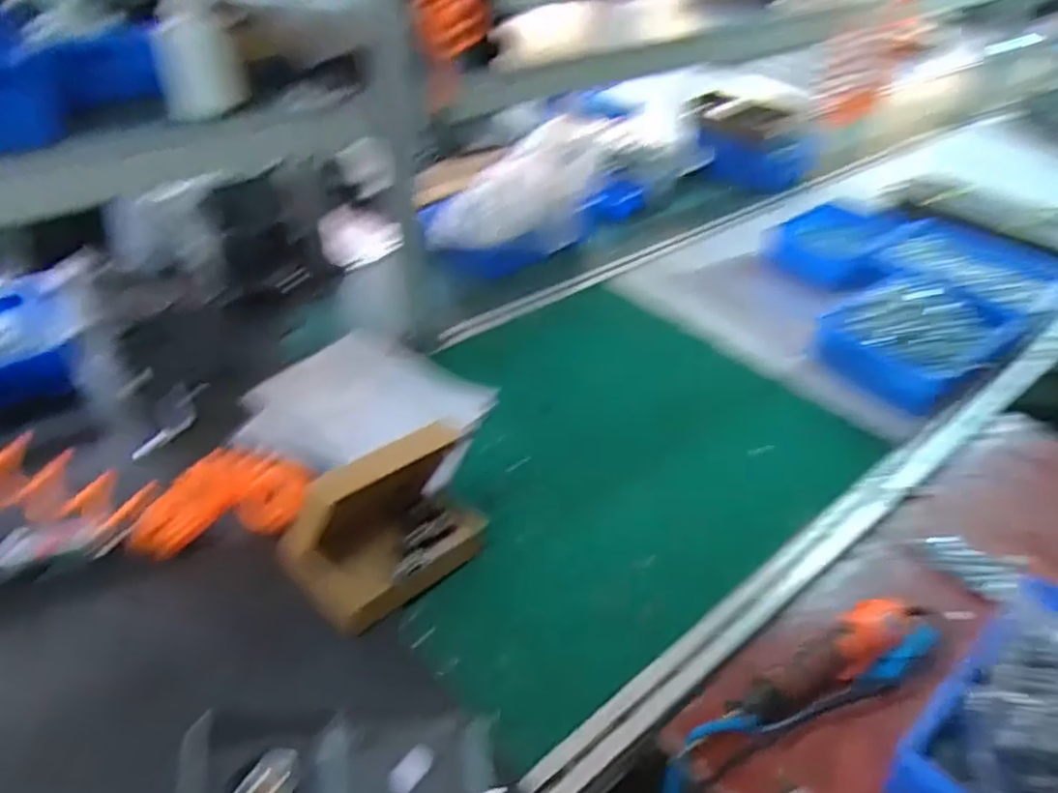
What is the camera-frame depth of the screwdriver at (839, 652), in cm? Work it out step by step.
Edges: (754, 716), (907, 602)
Physical size across the line of sight: about 19.7 cm
Size in the image = sqrt((907 - 754)^2 + (716 - 602)^2) = 191 px
Focal length: about 670 px
Depth = focal length * physical size / size in the image = 670 * 19.7 / 191 = 69.1 cm
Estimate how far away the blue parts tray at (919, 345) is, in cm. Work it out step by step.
Edges: (815, 345), (1023, 325)
Physical size across the line of sight: about 33.7 cm
Size in the image = sqrt((1023 - 815)^2 + (345 - 325)^2) = 209 px
Depth = focal length * physical size / size in the image = 670 * 33.7 / 209 = 108.0 cm
